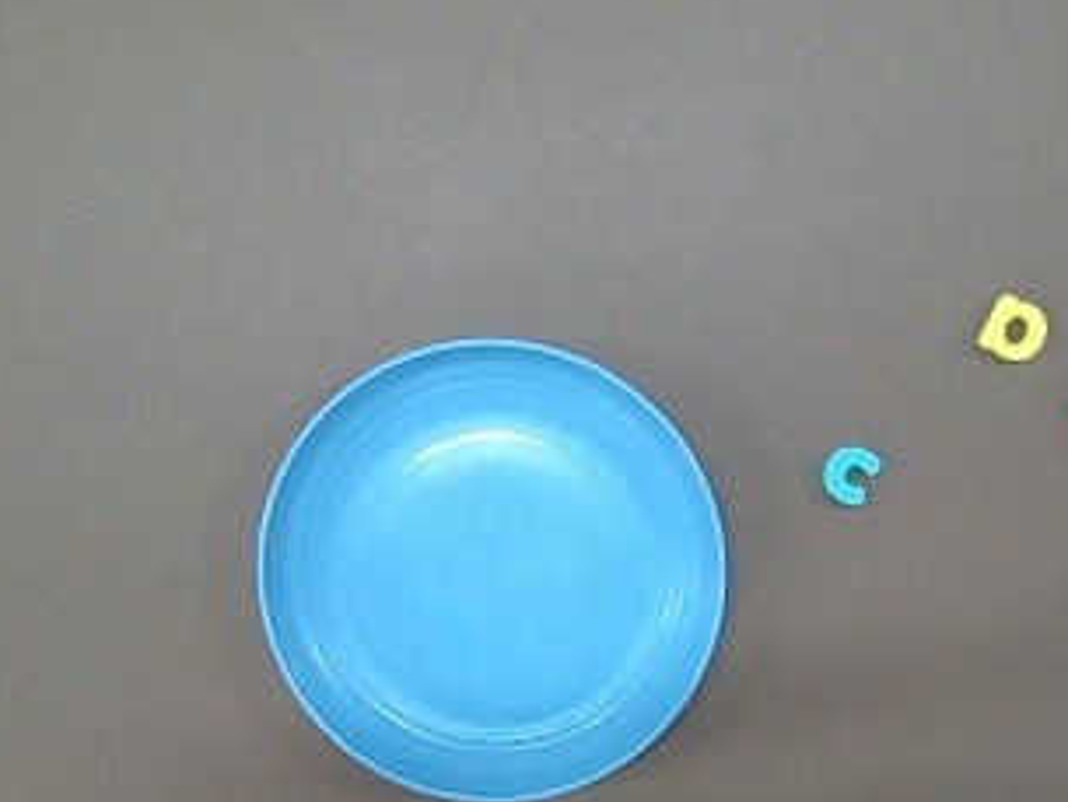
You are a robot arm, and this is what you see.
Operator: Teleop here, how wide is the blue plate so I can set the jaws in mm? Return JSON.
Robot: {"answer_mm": 195}
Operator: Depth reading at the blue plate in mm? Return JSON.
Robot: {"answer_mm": 590}
